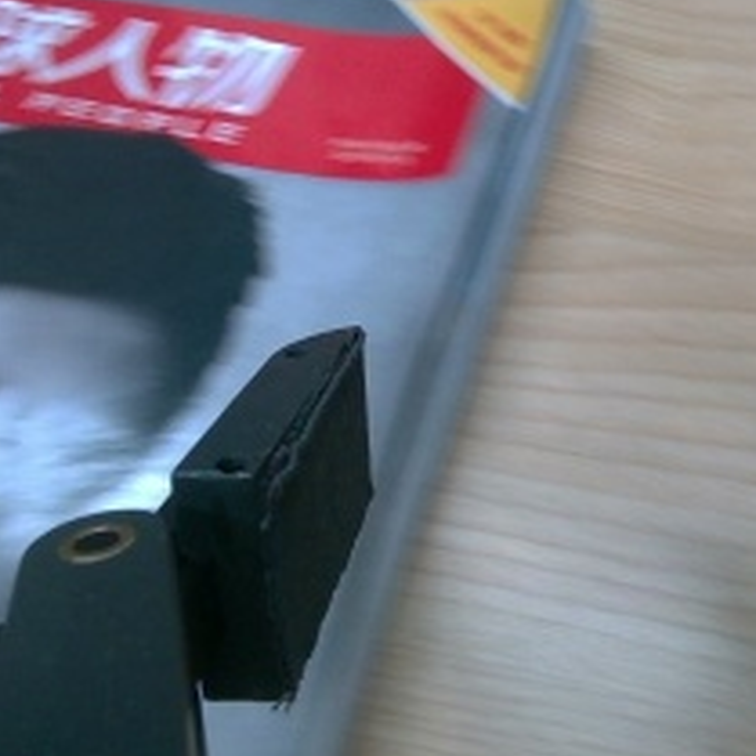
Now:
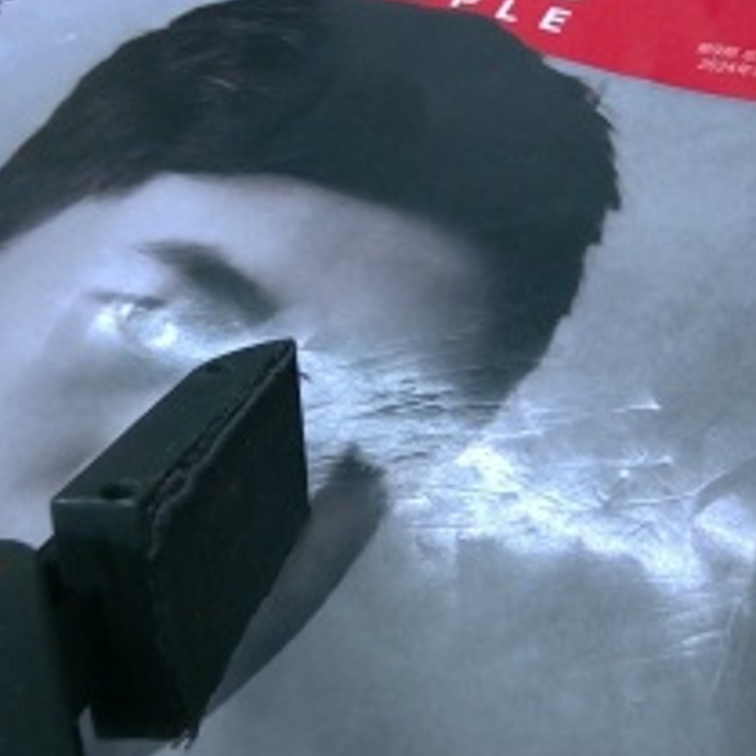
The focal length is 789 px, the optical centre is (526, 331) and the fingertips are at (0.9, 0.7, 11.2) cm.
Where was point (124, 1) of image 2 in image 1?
out of view
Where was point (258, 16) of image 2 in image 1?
out of view
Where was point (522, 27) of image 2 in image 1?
[199, 141]
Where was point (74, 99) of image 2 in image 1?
out of view
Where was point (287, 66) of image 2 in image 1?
out of view
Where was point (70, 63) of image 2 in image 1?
out of view
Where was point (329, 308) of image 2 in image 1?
[24, 384]
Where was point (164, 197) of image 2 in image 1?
out of view
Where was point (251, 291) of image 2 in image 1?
out of view
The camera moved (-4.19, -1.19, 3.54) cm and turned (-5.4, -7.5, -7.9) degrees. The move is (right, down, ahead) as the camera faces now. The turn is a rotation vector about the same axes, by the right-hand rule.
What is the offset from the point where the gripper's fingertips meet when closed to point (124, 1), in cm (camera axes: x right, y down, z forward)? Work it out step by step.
Match in image 1: out of view, so can't triangulate
Depth ≈ 15.9 cm
Right of the camera = (x - centre x) · depth / focal length = (124 - 526) · 15.9 / 789 = -8.1 cm
Down from the camera = (y - centre y) · depth / focal length = (1 - 331) · 15.9 / 789 = -6.7 cm
From the fingertips = (right, down, depth) - fingertips = (-8.1, -6.7, 15.9) - (0.9, 0.7, 11.2) = (-9.0, -7.4, 4.7) cm
Would the fingertips close on that exact spot? no
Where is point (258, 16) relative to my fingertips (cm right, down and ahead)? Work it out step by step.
Match in image 1: out of view, so can't triangulate
Depth ≈ 15.3 cm
Right of the camera = (x - centre x) · depth / focal length = (258 - 526) · 15.3 / 789 = -5.2 cm
Down from the camera = (y - centre y) · depth / focal length = (16 - 331) · 15.3 / 789 = -6.1 cm
From the fingertips = (right, down, depth) - fingertips = (-5.2, -6.1, 15.3) - (0.9, 0.7, 11.2) = (-6.1, -6.8, 4.1) cm
Would the fingertips close on that exact spot? no
